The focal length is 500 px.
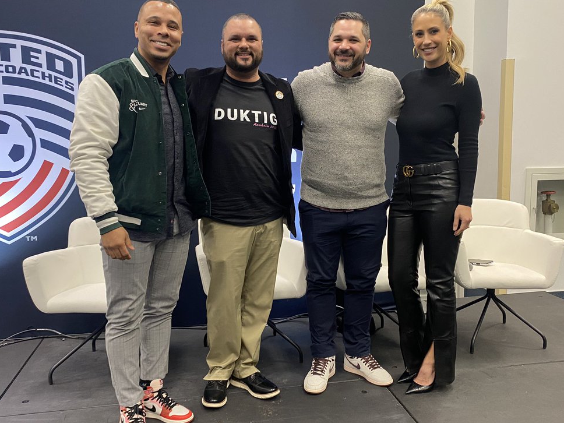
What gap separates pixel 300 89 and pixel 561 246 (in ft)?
6.13

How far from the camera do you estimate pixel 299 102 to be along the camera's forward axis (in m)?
2.52

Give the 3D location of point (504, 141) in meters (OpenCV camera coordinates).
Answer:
(1.78, -0.56, 3.95)

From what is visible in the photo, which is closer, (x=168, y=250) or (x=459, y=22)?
(x=168, y=250)

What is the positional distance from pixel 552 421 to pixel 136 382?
1874mm

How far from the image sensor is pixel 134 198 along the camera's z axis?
2.02 m

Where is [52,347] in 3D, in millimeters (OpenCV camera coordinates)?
(-1466, 870, 3209)

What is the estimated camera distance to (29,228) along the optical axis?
330 cm

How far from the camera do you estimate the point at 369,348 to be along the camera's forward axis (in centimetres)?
272

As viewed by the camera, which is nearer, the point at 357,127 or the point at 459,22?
the point at 357,127

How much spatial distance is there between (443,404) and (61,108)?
9.43 ft

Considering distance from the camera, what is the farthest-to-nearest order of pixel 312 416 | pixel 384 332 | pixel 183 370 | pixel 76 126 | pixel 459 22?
pixel 459 22, pixel 384 332, pixel 183 370, pixel 312 416, pixel 76 126

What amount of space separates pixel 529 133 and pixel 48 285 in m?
3.67

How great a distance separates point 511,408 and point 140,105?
2195 millimetres

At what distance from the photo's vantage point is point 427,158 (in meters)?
2.40

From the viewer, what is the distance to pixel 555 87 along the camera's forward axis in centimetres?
395

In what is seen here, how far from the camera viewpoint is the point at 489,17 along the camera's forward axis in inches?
154

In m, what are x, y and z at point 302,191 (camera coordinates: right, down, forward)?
(0.11, -0.10, 2.62)

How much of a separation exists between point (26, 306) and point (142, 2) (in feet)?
7.06

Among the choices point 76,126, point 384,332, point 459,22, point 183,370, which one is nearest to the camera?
point 76,126

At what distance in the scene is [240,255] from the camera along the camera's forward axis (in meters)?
2.38

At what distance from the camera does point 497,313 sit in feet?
12.0

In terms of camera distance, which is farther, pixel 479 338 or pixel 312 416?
pixel 479 338
